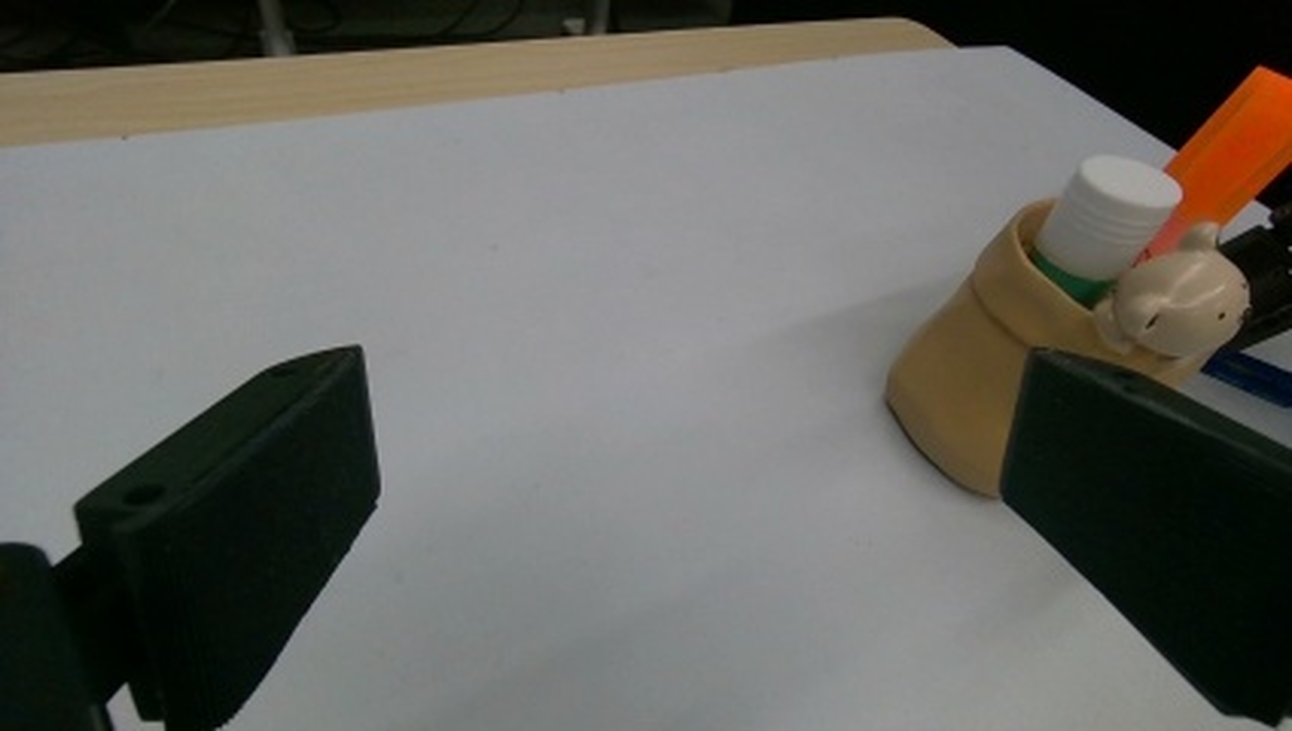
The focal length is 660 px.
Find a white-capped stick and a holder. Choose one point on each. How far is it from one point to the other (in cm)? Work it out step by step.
White-capped stick: at (1110, 214), depth ≈ 17.3 cm
Holder: at (976, 379), depth ≈ 20.9 cm
Gap in the image plane ≈ 4.8 cm
Depth gap = 20.9 − 17.3 = 3.6 cm
Distance = √(gap in the image plane² + depth gap²) = √(4.8² + 3.6²) = 6.0 cm
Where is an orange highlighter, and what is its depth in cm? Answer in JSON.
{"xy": [1232, 144], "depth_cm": 18.9}
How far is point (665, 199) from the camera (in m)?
0.309
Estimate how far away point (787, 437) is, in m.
0.232
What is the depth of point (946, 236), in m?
0.333
